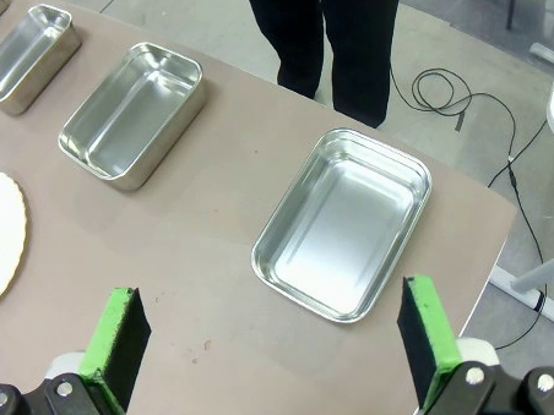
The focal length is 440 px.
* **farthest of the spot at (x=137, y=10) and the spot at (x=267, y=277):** the spot at (x=137, y=10)
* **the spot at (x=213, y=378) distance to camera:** 43.5 cm
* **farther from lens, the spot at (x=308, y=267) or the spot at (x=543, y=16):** the spot at (x=543, y=16)
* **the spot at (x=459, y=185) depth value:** 47.5 cm
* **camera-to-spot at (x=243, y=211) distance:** 49.7 cm
